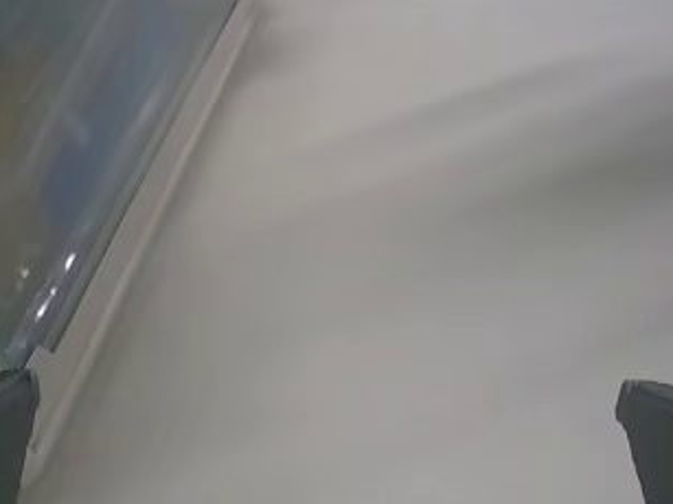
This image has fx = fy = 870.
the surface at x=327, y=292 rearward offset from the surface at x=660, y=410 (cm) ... 23
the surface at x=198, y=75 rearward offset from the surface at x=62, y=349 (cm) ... 10
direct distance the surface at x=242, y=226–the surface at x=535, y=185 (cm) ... 12
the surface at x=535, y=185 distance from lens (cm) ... 37
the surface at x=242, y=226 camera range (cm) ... 34
